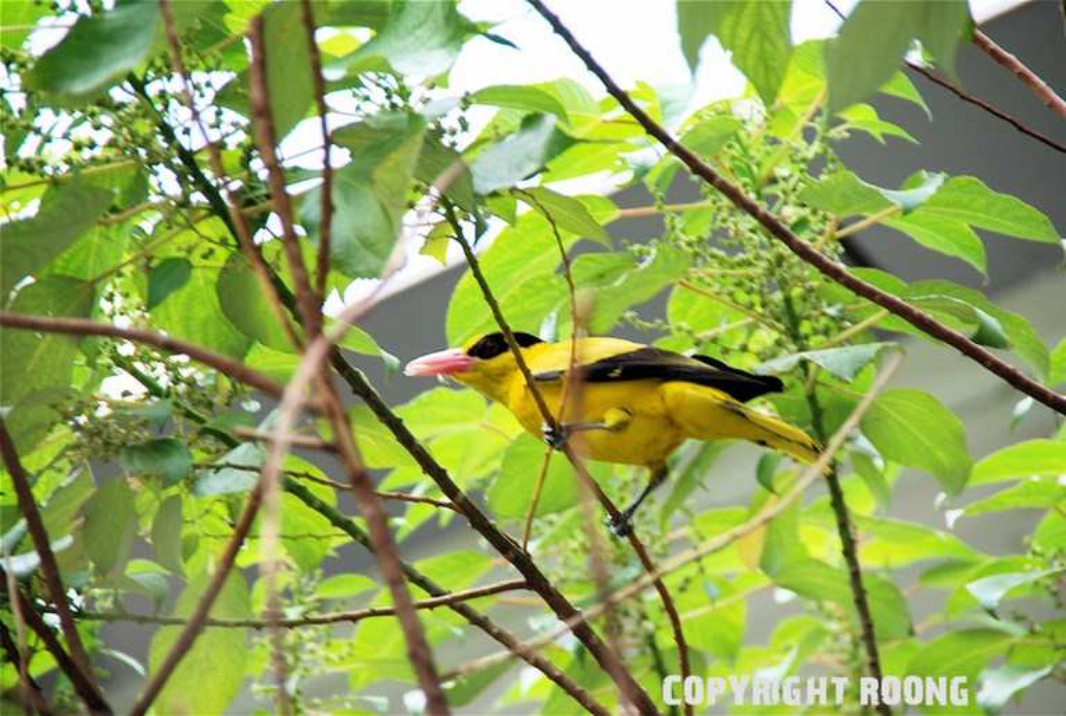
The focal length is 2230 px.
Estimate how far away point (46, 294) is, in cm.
144.5
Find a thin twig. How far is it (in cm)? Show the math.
Location: (306, 620)
Endpoints: (77, 616), (522, 587)
Span in the image = √((522 − 77)² + (616 − 587)²) = 446 px
Actual span ≈ 27.8 cm
Distance = focal length × actual span ÷ span in the image = 2230 × 27.8 ÷ 446 = 139.0 cm
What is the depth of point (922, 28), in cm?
113.0
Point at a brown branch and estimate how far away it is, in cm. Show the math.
Location: (567, 451)
Endpoints: (450, 218), (687, 709)
Span in the image = √((687 − 450)² + (709 − 218)²) = 545 px
Actual span ≈ 33.5 cm
Distance = focal length × actual span ÷ span in the image = 2230 × 33.5 ÷ 545 = 137.1 cm
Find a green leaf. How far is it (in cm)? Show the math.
Location: (369, 192)
Endpoints: (343, 272), (397, 111)
Span in the image = √((397 − 343)² + (272 − 111)²) = 170 px
Actual span ≈ 9.6 cm
Distance = focal length × actual span ÷ span in the image = 2230 × 9.6 ÷ 170 = 125.9 cm
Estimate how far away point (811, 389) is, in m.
1.867
